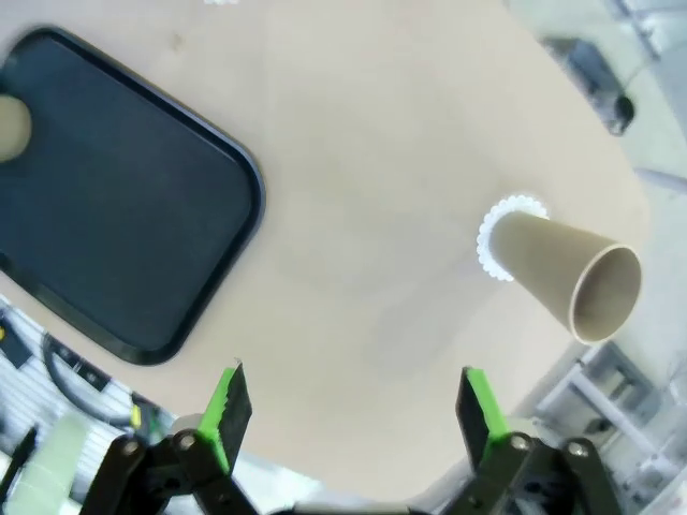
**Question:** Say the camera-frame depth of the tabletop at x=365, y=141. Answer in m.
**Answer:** 0.344 metres

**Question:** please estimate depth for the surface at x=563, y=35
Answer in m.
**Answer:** 1.067 metres

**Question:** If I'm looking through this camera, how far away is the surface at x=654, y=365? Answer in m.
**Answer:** 1.814 metres

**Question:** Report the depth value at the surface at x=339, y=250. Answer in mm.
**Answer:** 379 millimetres

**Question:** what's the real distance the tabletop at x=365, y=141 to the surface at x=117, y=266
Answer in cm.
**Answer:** 27.7 centimetres

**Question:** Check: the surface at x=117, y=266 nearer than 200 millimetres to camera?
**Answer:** no

